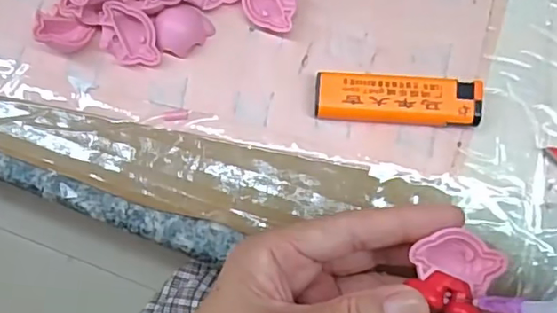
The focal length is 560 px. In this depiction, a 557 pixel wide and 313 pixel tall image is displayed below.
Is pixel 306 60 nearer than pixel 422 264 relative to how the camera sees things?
No

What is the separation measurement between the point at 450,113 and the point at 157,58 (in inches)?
5.98

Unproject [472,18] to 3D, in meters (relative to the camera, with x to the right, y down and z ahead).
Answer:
(0.101, -0.073, 0.308)

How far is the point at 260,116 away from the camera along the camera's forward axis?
0.297m

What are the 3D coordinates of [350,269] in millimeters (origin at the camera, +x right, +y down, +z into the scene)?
(32, 51, 257)

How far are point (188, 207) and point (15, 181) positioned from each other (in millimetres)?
98

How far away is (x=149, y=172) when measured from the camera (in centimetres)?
29.3

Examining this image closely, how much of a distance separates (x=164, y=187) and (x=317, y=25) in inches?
4.70

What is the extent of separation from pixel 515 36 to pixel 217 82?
0.513ft

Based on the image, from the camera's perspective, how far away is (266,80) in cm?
30.0

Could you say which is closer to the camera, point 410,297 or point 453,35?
point 410,297

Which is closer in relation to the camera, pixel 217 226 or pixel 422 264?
pixel 422 264

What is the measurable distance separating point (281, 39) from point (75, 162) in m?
0.129

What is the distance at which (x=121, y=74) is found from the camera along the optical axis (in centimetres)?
29.9

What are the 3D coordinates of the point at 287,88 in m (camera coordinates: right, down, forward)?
(0.004, -0.036, 0.299)

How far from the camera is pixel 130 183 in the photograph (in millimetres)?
294

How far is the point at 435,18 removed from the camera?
1.013 ft

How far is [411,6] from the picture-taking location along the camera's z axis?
309mm

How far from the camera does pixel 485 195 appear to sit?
11.44 inches

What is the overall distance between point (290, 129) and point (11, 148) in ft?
0.499

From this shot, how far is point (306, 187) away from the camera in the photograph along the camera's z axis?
29.0cm
